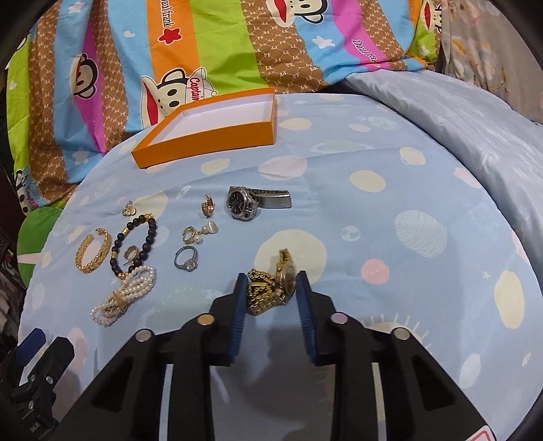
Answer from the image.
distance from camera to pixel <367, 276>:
12.2 cm
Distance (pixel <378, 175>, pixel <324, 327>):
16.4 cm
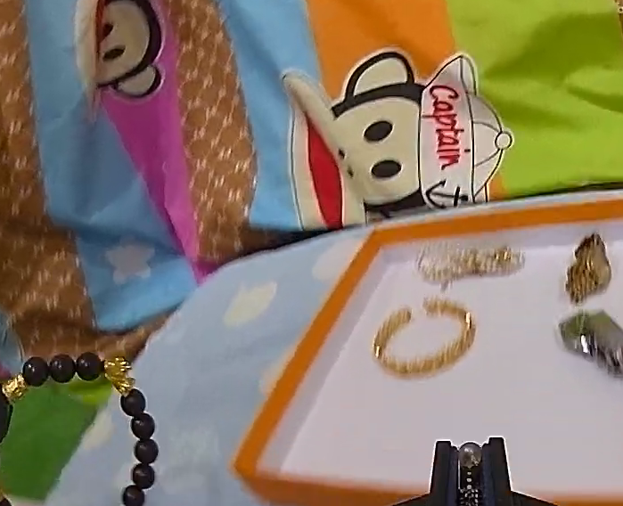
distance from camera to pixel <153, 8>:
67.6 cm
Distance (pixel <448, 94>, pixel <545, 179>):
12.2 cm
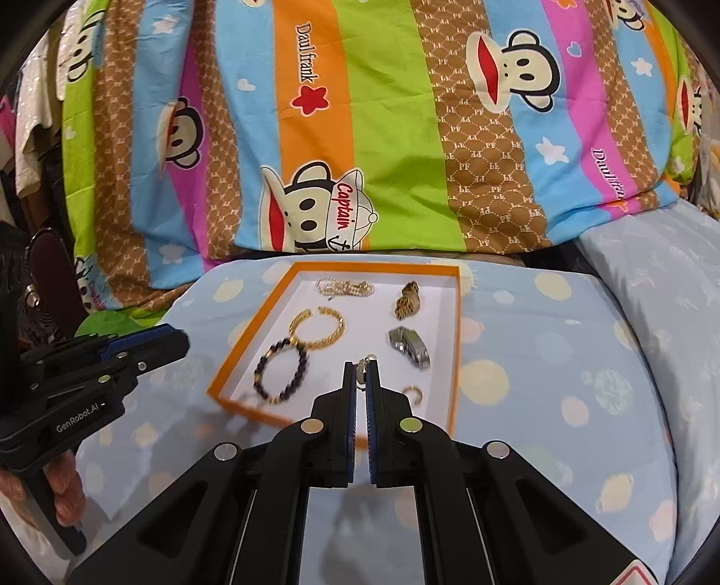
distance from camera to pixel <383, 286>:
33.7 cm
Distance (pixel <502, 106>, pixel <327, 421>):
54.3 cm
